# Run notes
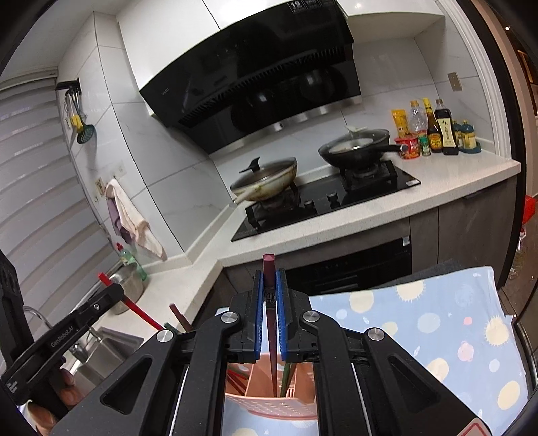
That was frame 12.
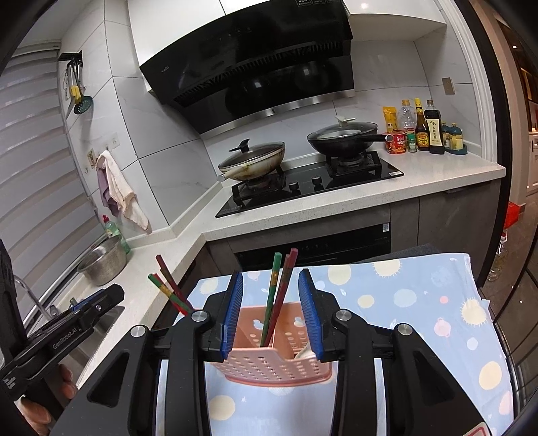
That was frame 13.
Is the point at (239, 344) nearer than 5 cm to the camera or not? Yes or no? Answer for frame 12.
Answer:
no
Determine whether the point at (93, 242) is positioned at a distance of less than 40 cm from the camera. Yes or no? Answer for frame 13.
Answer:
no
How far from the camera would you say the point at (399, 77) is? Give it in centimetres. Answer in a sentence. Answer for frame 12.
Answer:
The distance from the camera to the point at (399, 77) is 75.4 cm.
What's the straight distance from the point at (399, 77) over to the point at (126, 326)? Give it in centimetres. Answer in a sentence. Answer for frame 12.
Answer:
Measured in 3D, the distance from the point at (399, 77) to the point at (126, 326) is 169.7 cm.
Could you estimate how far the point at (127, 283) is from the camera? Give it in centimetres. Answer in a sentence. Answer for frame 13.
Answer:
The point at (127, 283) has a depth from the camera of 58.8 cm.
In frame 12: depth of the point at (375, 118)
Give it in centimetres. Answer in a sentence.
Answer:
From the lens, the point at (375, 118) is about 91.0 cm away.
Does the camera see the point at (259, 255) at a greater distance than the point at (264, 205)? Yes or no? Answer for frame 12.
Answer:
no
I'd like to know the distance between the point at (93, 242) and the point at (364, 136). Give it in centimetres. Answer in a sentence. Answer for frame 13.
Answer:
The segment joining the point at (93, 242) and the point at (364, 136) has a length of 130.2 cm.
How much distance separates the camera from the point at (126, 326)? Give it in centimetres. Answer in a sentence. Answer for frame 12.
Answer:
The depth at the point at (126, 326) is 54.0 cm.
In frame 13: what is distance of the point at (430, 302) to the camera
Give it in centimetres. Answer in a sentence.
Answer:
Along the camera's viewing axis, the point at (430, 302) is 28.6 cm out.
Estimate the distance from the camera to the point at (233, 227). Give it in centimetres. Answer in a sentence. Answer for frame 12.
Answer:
The point at (233, 227) appears at a camera distance of 98.1 cm.
